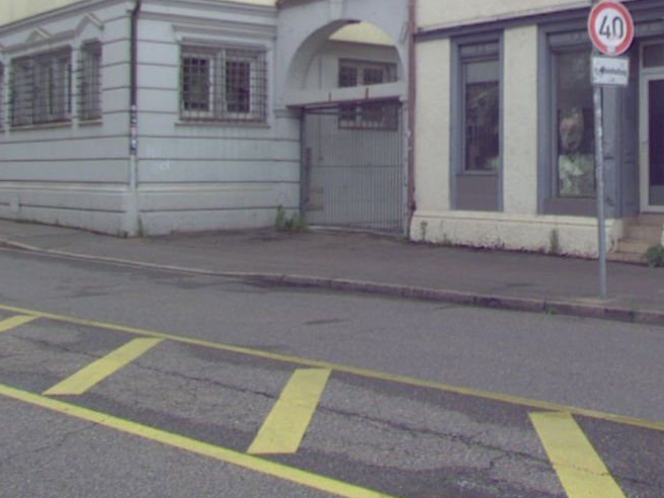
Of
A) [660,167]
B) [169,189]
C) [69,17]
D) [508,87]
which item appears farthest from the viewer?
[69,17]

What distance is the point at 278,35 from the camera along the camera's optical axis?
21.0 m

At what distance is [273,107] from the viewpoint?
69.6ft

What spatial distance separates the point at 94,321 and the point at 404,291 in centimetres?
370

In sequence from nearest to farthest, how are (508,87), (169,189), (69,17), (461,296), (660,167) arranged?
1. (461,296)
2. (660,167)
3. (508,87)
4. (169,189)
5. (69,17)

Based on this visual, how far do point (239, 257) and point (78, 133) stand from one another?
253 inches

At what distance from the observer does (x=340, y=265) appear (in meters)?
14.8

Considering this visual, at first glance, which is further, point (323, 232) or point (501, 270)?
point (323, 232)

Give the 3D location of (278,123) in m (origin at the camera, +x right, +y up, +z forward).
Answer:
(-1.08, 2.54, 21.16)

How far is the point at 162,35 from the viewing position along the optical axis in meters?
19.8

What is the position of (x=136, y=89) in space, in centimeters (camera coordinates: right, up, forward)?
(-365, 294, 1947)

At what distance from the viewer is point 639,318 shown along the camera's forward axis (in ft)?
32.6

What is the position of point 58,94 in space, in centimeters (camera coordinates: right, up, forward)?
(-583, 328, 2249)

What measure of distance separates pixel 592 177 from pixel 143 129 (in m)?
9.05

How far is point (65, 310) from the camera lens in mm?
10925

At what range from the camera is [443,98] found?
16.8m

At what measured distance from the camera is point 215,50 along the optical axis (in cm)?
2047

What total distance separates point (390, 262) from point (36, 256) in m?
6.53

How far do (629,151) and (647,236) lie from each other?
4.05ft

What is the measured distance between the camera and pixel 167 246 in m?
18.5

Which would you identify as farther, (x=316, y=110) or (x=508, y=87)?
(x=316, y=110)

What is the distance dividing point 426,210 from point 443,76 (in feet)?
7.38

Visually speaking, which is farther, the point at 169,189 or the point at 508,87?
the point at 169,189
